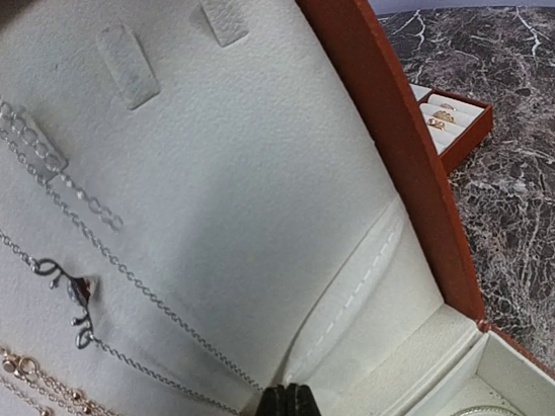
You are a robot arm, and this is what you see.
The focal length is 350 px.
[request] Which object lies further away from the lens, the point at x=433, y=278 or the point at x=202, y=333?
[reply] the point at x=433, y=278
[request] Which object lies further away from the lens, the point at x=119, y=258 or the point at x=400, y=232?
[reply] the point at x=400, y=232
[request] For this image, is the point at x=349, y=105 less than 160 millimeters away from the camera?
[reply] yes
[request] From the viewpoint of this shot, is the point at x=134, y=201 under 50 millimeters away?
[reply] no
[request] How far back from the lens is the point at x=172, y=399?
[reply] about 88 millimeters
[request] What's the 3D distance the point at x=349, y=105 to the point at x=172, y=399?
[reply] about 98 millimeters
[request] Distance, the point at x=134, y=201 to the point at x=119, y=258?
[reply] about 14 millimeters
